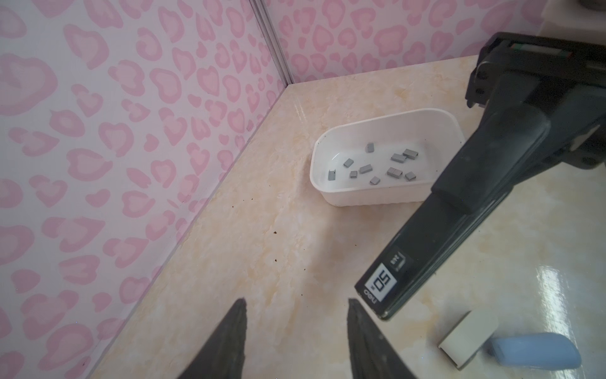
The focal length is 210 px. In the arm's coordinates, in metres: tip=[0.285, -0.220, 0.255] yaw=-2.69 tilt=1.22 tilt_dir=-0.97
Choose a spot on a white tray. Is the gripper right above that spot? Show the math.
White tray: pixel (370, 196)
Spot straight below the gripper: (368, 361)
Offset right in the image ~ 0.056 m
Offset up in the image ~ 0.203 m
Image right, in the arm's axes = (cos(yaw), sin(yaw)) = (cos(-2.69), sin(-2.69)) = (-0.900, -0.436)
Image up, in the arm's axes = (-sin(yaw), cos(yaw)) = (0.436, -0.900)
Move = offset right * image right + offset up * image up = 0.056 * (-0.900, -0.436) + 0.203 * (0.436, -0.900) = (0.038, -0.207) m
Goal = tip + move = (0.285, -0.220) + (0.038, -0.207) = (0.323, -0.427) m
Length of the move = sqrt(0.038**2 + (-0.207)**2) = 0.210 m
Lined up (within 0.02 m)? 0.210 >= 0.02, so no
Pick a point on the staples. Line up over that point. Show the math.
Staples: pixel (395, 171)
Spot straight below the gripper: (368, 361)
Offset right in the image ~ 0.113 m
Offset up in the image ~ 0.261 m
Image right, in the arm's axes = (cos(yaw), sin(yaw)) = (cos(-2.69), sin(-2.69)) = (-0.900, -0.436)
Image up, in the arm's axes = (-sin(yaw), cos(yaw)) = (0.436, -0.900)
Move = offset right * image right + offset up * image up = 0.113 * (-0.900, -0.436) + 0.261 * (0.436, -0.900) = (0.012, -0.284) m
Goal = tip + move = (0.285, -0.220) + (0.012, -0.284) = (0.297, -0.504) m
Length of the move = sqrt(0.012**2 + (-0.284)**2) = 0.284 m
Lined up before moving (within 0.02 m)? 0.284 >= 0.02, so no
